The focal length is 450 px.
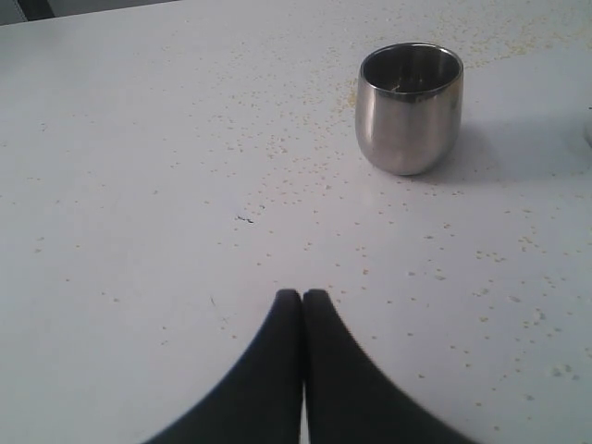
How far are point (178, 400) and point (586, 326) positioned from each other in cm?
21.6

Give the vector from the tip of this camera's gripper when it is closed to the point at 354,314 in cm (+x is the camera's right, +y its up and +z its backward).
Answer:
(3.3, -3.3, -14.1)

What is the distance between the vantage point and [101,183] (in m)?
0.372

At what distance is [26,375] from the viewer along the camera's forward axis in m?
0.254

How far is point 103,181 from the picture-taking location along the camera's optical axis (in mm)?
373

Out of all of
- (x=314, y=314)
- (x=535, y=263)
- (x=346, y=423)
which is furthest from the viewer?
(x=535, y=263)

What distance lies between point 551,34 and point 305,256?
0.363 metres

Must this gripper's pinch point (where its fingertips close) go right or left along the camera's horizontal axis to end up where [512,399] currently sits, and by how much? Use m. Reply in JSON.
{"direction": "right", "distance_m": 0.102}

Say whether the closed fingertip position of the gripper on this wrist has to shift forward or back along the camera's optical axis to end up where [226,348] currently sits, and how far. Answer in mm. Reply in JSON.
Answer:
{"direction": "forward", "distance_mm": 135}

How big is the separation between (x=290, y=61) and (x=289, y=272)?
0.895ft

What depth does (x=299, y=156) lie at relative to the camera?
1.212 ft

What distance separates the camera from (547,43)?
1.479ft

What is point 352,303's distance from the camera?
26.6 cm

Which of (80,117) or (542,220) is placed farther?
(80,117)

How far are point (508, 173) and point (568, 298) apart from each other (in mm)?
106

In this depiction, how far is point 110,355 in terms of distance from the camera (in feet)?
0.847

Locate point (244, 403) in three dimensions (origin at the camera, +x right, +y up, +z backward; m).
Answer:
(-0.007, -0.030, -0.069)

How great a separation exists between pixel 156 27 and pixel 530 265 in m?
0.509

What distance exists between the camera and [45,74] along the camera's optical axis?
52.0 centimetres

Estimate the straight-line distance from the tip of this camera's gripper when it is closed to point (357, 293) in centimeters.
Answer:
15.7

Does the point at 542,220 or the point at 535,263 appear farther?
the point at 542,220

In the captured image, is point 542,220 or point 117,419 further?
point 542,220

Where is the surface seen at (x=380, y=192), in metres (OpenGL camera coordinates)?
(0.062, 0.007, -0.330)

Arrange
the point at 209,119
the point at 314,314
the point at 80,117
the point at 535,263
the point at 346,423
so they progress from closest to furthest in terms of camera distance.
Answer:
1. the point at 346,423
2. the point at 314,314
3. the point at 535,263
4. the point at 209,119
5. the point at 80,117

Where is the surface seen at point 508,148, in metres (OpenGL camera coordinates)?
(0.163, 0.041, -0.351)

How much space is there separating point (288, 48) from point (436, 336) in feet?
1.182

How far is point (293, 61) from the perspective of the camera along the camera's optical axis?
0.480 meters
